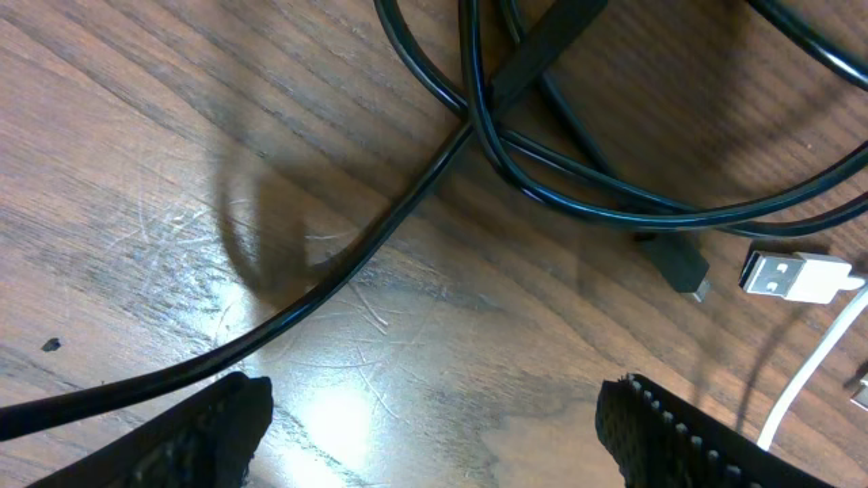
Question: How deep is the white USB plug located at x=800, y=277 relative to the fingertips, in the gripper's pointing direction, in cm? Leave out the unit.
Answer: 3.7

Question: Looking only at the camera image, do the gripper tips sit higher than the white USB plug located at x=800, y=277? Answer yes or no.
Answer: No

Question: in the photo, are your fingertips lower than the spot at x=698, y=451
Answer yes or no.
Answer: No

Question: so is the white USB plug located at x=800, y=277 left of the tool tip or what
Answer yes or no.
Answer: No

